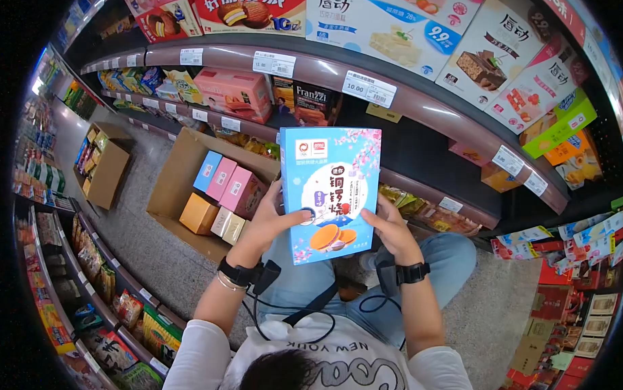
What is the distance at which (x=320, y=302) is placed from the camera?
0.466m

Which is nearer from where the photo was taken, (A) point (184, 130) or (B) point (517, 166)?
(B) point (517, 166)

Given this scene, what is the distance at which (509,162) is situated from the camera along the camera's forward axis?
24.8 cm

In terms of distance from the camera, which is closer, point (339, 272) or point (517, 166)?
point (517, 166)

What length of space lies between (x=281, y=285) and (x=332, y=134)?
0.362 m

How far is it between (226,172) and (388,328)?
2.403 feet

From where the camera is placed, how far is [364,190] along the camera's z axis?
0.344 meters

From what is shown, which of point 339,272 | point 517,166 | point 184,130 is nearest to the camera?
point 517,166

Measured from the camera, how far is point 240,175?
2.415ft

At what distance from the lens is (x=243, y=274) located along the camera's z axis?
325mm

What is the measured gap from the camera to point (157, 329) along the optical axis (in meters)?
0.629

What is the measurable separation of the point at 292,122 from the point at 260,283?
1.505 ft

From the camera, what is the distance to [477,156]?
0.537 m

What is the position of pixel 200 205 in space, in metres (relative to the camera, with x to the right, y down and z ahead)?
(-0.408, 0.040, 0.694)

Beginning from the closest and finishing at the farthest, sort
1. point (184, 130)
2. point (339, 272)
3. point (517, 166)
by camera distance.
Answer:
point (517, 166) < point (184, 130) < point (339, 272)

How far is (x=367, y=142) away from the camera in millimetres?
315

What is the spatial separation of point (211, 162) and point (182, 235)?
0.302 metres

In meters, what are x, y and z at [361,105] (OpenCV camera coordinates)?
(0.153, -0.280, 0.605)

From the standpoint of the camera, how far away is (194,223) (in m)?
0.678

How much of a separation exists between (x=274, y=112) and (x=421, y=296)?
1.990 feet

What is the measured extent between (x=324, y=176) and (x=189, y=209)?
609mm

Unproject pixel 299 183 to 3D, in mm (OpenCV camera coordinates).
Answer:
(-18, -17, 310)
